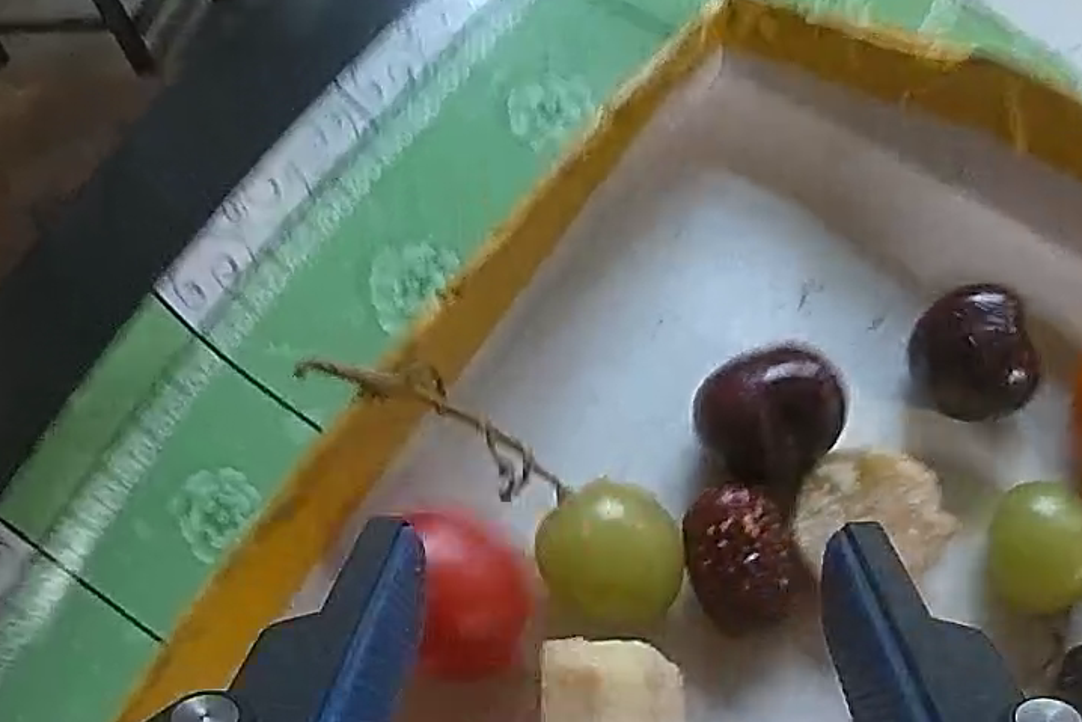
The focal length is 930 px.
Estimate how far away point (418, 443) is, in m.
0.191
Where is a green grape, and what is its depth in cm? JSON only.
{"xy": [611, 553], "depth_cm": 16.2}
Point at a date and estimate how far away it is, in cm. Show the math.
Position in the image: (746, 561)
Edge pixels: (688, 572), (796, 540)
Span in pixels = √((796 − 688)² + (572 − 540)²) = 113 px
Real span ≈ 2.1 cm
Distance from the camera = focal length × real span ÷ span in pixels = 930 × 2.1 ÷ 113 = 17.3 cm
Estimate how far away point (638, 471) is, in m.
0.192
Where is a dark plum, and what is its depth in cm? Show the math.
Position in the image: (972, 350)
Edge pixels: (967, 285), (980, 422)
Span in pixels = √((980 − 967)² + (422 − 285)²) = 138 px
Real span ≈ 2.9 cm
Distance from the camera = focal length × real span ÷ span in pixels = 930 × 2.9 ÷ 138 = 19.5 cm
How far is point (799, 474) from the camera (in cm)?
17.6
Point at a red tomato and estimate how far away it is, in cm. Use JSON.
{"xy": [467, 591], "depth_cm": 15.6}
